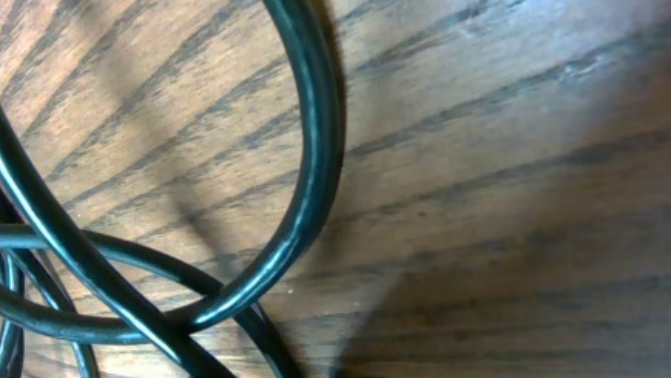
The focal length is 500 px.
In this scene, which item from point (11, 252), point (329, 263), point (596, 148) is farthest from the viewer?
point (11, 252)

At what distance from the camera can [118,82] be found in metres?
0.08

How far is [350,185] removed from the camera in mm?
71

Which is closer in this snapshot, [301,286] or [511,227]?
[511,227]

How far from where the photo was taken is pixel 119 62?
0.08 m

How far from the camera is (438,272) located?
7.1 cm

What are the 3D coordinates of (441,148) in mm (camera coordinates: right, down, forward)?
(13, -5, 63)

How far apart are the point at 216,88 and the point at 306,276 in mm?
34

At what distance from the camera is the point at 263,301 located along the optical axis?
0.302 feet

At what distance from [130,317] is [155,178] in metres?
0.03

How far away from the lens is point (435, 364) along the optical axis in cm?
7.9

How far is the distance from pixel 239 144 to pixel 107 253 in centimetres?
4.0

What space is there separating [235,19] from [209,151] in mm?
23

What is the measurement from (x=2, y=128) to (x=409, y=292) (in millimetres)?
62

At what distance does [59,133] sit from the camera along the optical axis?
98 mm

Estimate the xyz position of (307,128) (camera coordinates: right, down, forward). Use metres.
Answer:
(-0.004, -0.008, 0.066)

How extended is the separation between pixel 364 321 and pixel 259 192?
27mm

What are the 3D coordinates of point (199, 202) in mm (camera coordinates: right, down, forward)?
(-24, 2, 88)

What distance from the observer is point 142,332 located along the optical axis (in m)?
0.08

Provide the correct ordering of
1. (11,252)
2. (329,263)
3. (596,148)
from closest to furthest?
(596,148)
(329,263)
(11,252)

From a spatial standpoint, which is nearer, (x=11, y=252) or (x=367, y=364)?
(x=367, y=364)

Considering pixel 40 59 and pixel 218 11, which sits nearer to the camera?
pixel 218 11

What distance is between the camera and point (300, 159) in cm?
7.3
